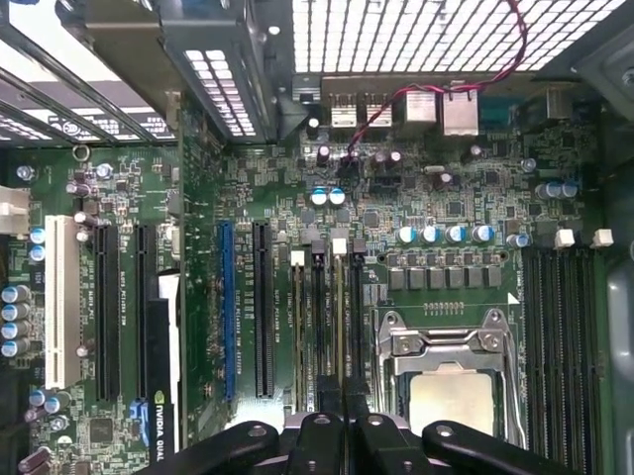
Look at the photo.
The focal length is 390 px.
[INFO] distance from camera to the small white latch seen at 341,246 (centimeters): 19.1
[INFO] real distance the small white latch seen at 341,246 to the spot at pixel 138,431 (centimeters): 14.4
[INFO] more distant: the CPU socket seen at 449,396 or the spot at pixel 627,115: CPU socket seen at 449,396
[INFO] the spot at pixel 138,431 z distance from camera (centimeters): 20.4
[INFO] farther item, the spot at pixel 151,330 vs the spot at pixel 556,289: spot at pixel 556,289
